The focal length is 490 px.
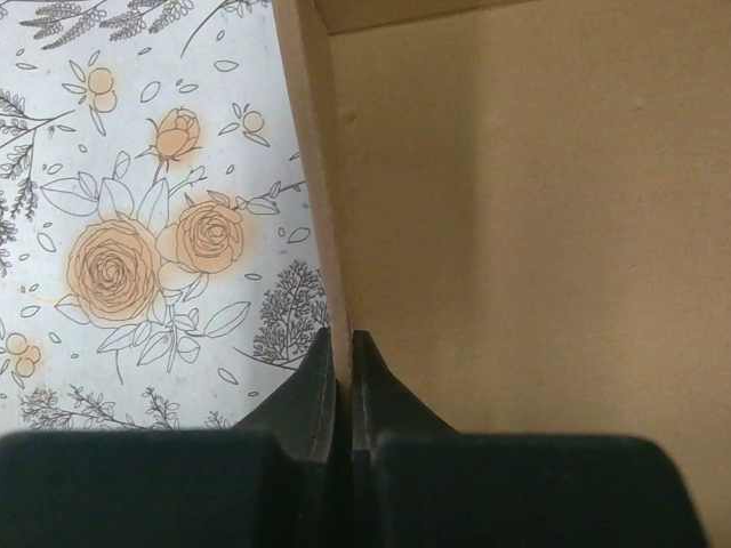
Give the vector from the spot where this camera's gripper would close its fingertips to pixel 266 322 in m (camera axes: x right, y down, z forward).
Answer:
(-0.030, -0.003, 0.025)

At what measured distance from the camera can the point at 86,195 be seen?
0.605 feet

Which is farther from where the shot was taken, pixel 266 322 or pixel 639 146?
pixel 266 322

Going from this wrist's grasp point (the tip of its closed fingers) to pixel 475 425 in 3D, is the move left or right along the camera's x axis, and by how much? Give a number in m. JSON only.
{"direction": "right", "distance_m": 0.041}

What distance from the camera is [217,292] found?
176 mm

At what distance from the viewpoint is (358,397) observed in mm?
93

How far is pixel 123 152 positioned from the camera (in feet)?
0.597

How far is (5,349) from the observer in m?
0.189

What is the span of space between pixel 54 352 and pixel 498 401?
6.54 inches

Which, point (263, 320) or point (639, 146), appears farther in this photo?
point (263, 320)

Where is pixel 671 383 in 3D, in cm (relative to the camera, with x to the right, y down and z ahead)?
(9.4, 3.4, 15.1)

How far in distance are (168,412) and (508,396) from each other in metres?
0.121

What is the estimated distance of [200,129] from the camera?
177 mm

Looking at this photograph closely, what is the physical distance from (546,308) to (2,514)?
0.150 metres

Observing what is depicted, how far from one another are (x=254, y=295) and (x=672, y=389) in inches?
5.47

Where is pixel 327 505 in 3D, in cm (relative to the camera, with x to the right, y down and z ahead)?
(-0.4, 2.6, 5.5)

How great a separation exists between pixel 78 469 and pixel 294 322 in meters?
0.141

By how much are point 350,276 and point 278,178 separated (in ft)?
0.145

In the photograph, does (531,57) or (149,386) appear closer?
(531,57)

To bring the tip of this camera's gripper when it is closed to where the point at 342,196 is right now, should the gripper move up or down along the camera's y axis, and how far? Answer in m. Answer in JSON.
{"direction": "up", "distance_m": 0.045}

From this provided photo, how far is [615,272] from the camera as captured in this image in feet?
0.503

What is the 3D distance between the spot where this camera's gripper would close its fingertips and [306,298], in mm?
30

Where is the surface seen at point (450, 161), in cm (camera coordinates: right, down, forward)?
(2.7, -3.6, 15.9)

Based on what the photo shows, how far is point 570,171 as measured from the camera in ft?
0.507

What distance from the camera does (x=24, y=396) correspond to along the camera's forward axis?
7.41 inches
